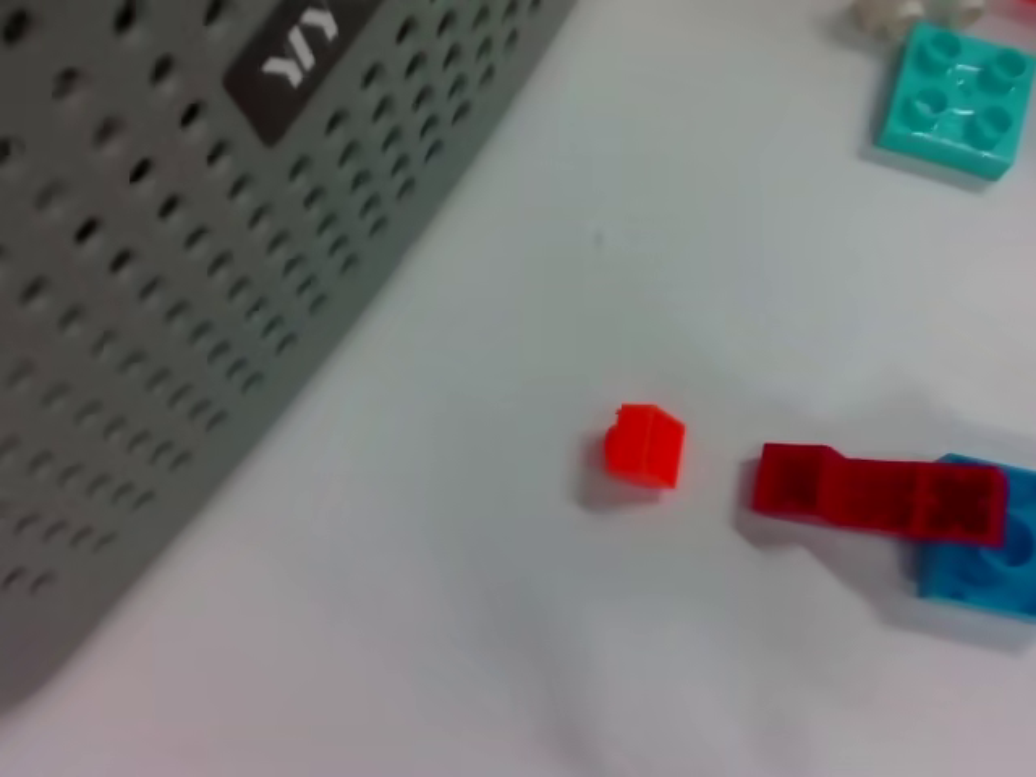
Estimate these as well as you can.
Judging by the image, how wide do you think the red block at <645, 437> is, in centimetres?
1.7 centimetres
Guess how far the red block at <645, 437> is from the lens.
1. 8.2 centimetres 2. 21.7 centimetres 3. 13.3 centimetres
2
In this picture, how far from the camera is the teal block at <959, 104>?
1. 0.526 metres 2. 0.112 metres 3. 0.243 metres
3
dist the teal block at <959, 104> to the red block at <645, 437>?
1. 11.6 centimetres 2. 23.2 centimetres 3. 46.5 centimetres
1
